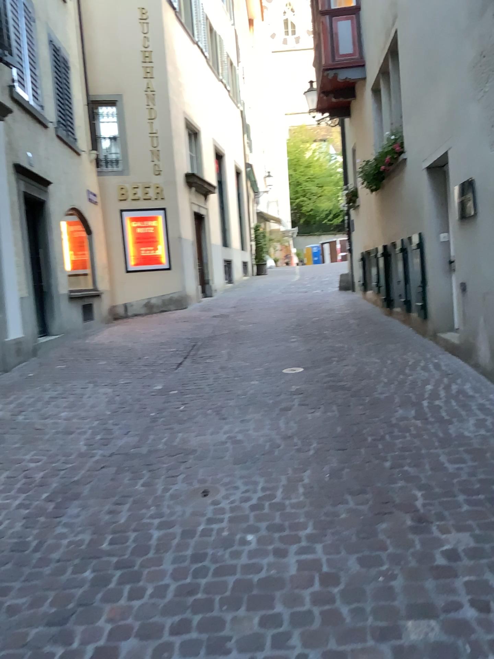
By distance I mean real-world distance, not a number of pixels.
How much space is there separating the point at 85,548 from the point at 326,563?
43.6 inches

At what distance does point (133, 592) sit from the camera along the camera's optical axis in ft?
6.98

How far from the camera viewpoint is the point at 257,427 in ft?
12.9

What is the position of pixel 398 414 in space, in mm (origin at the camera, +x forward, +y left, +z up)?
(3861, -1082, -652)

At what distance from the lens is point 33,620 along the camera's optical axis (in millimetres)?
2039

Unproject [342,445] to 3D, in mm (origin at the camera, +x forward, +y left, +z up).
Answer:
(3416, -603, -770)

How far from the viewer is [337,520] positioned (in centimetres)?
250

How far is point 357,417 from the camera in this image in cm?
391

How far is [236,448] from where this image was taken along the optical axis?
3.56 meters

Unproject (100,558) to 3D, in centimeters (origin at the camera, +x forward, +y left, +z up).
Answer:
(239, 64, -104)

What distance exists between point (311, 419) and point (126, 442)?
52.3 inches

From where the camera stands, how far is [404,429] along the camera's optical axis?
11.7 feet

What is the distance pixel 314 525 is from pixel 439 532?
1.77 feet

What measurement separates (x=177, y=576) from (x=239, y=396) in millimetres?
2590

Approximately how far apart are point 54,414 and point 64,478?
1.31m

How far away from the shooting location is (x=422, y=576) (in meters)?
2.04

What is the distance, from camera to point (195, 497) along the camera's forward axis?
2.90 m
